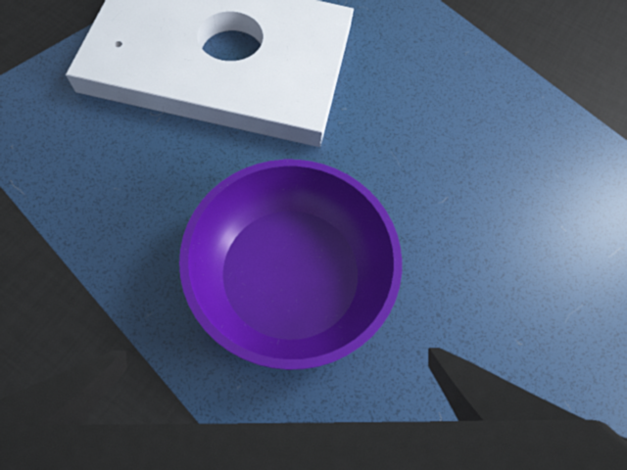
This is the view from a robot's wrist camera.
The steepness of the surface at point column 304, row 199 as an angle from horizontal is 48 deg.
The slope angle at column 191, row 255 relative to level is 78 deg.
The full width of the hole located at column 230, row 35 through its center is 4.0 cm.
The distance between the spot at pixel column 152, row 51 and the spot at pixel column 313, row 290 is 17.1 cm.
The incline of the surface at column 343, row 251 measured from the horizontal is 0 deg.
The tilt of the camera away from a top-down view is 23 deg.
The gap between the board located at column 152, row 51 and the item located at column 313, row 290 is 3.3 cm.
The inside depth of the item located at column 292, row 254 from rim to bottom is 2.5 cm.
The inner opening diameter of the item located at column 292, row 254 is 9.5 cm.
